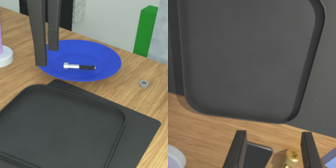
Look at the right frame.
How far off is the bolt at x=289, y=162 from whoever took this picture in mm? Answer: 335 millimetres
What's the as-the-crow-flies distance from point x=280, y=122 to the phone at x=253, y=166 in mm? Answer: 135 millimetres
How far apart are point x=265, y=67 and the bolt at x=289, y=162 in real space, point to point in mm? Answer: 197 millimetres
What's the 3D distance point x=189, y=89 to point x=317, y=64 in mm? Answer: 219 millimetres
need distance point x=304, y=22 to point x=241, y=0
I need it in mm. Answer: 91 millimetres
